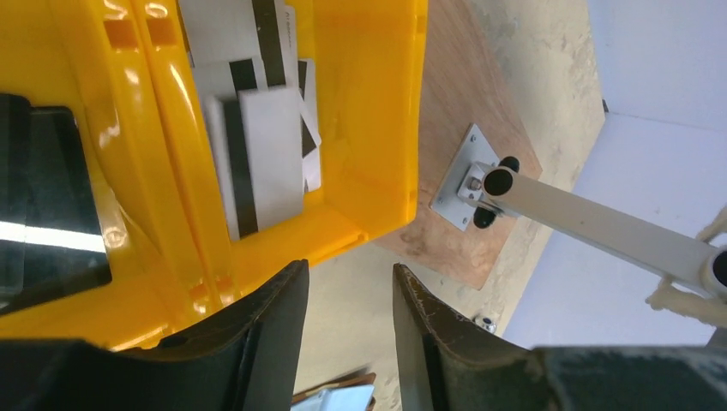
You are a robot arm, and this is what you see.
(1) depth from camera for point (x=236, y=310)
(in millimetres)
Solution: 92 millimetres.
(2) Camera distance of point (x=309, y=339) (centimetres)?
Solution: 34 centimetres.
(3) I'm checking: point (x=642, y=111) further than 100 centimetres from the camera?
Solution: No.
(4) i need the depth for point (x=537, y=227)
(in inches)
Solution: 29 inches.
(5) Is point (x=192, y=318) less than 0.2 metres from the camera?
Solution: Yes.
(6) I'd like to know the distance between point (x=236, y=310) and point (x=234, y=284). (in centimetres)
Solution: 6 centimetres.
